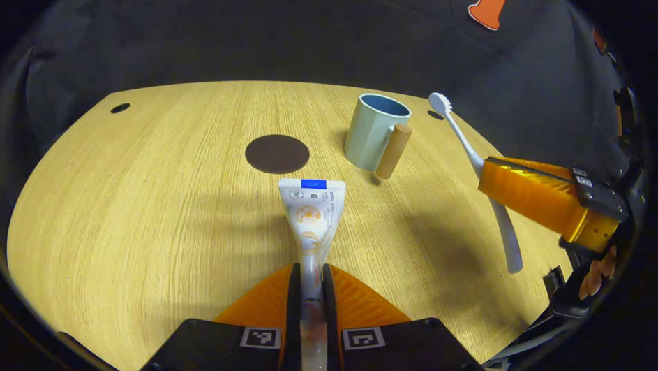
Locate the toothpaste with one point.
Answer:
(310, 213)

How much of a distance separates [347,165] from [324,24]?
0.420 m

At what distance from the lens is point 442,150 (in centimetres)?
45.4

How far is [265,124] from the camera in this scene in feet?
1.272

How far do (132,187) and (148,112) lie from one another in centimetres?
26.2

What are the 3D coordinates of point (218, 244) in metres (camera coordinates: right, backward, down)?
(-0.114, -0.206, 0.073)

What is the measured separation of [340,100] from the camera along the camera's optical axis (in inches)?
20.94

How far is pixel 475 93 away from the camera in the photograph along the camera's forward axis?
22.31 inches

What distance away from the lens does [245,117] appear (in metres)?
0.395

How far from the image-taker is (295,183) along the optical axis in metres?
0.156

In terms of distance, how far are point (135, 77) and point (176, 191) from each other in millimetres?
536

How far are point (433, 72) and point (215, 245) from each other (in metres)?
0.769

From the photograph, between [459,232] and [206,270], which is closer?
[206,270]

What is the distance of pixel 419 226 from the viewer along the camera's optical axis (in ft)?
0.924

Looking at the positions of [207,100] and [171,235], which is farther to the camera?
[207,100]

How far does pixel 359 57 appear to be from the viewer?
52.9 cm

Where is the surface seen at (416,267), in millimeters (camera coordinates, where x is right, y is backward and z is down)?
(105, -236, 112)

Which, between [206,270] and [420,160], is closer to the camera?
[206,270]
